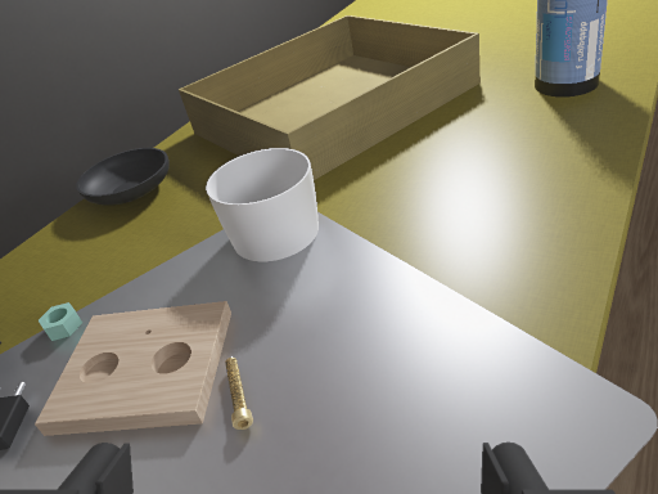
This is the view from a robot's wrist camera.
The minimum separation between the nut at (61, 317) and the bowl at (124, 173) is 14.9 centimetres.
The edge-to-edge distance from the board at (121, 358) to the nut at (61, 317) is 1.9 centimetres.
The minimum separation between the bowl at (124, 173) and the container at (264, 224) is 12.3 centimetres.
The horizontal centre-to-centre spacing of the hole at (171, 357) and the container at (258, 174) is 15.7 centimetres.
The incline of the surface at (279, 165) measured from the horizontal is 87 degrees.
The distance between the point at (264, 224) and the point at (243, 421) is 15.9 centimetres.
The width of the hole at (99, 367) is 2.7 centimetres.
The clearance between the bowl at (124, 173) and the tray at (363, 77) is 6.7 centimetres.
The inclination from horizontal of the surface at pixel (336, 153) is 90 degrees.
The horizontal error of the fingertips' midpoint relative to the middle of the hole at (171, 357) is 20.9 centimetres.
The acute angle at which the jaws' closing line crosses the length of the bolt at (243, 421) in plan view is 73 degrees.
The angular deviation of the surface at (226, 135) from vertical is 0 degrees.
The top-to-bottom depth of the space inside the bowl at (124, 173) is 2.5 centimetres.
